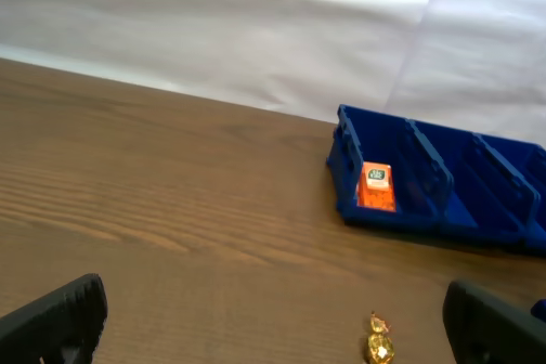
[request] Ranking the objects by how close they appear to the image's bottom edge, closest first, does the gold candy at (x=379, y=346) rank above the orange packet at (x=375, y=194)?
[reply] yes
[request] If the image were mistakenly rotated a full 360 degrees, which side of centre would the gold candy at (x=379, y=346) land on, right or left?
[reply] right
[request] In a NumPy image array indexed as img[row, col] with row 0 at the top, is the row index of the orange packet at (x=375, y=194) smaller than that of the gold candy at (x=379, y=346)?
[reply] yes
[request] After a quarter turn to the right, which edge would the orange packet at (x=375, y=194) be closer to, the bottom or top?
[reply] bottom
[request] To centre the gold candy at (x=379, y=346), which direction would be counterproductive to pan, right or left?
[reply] left
